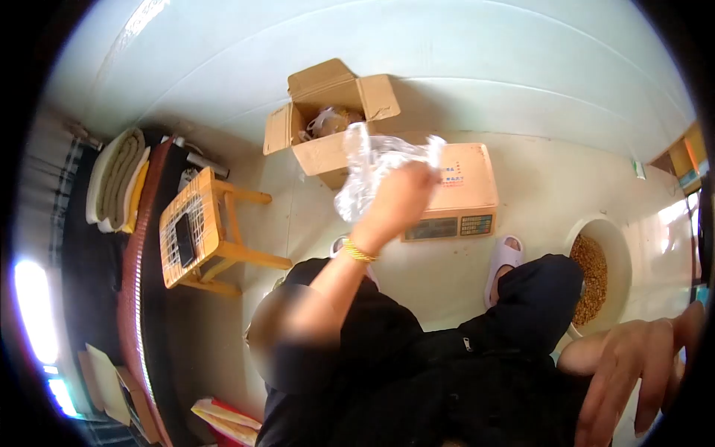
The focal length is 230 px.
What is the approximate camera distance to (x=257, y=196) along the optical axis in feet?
2.897

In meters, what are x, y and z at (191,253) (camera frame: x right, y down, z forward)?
(-0.499, 0.068, 0.524)

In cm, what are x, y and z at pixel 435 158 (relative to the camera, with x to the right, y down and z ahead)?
(9.5, -9.5, 28.8)

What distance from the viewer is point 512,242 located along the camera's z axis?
66.6 cm

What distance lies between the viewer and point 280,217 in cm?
92.6

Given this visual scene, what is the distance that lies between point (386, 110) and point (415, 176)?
0.351 metres

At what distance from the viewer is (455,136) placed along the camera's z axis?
81.1 cm

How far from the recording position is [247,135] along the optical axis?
0.937 m

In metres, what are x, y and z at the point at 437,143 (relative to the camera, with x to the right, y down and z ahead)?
(0.098, -0.116, 0.285)

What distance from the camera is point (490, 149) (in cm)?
77.3

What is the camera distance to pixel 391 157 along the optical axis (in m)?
0.399

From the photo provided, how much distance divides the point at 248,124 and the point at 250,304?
2.762 feet

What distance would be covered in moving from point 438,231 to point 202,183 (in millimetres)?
778

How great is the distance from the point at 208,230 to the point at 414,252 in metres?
0.643

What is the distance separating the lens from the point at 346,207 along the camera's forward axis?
1.379 feet

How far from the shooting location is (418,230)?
28.84 inches
